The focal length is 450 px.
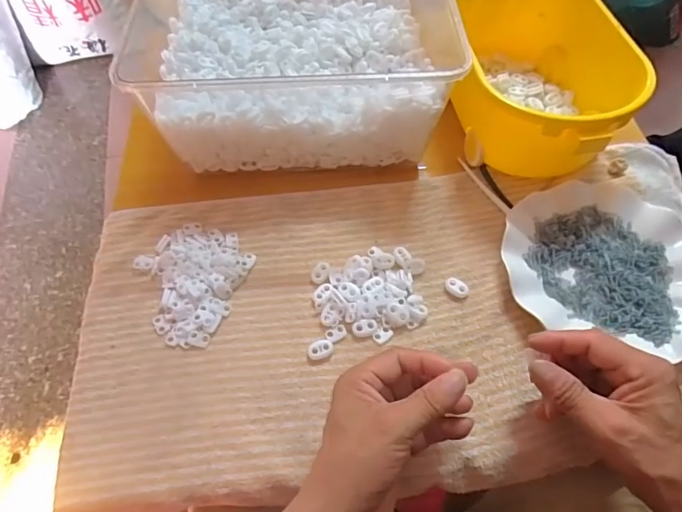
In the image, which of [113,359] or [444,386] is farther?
[113,359]

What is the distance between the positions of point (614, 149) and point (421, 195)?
0.229m

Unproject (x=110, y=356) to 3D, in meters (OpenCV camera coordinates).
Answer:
(-0.202, 0.088, 0.399)

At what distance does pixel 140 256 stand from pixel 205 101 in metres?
0.165

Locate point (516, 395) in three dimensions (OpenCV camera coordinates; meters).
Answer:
(0.146, 0.116, 0.376)

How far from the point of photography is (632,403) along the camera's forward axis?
29.3 cm

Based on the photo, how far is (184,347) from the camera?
1.312 ft

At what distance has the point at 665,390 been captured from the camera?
0.951ft

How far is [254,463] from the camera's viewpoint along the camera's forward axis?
0.349m

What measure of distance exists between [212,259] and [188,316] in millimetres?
60

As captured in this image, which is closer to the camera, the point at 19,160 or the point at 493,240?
the point at 493,240

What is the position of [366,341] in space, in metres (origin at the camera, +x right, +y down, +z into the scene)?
(0.023, 0.075, 0.400)

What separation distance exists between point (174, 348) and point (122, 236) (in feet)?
0.453

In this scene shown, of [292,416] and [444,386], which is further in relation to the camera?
[292,416]

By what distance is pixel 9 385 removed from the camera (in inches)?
35.07

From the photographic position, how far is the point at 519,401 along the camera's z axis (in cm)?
37.4

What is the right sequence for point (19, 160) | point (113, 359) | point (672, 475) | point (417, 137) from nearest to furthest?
point (672, 475), point (113, 359), point (417, 137), point (19, 160)

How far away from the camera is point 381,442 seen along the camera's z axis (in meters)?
0.271

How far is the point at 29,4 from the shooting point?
4.120 ft

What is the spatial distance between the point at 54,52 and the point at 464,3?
1348mm

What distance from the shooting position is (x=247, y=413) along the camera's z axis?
14.62 inches

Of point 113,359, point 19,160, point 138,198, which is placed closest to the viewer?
point 113,359
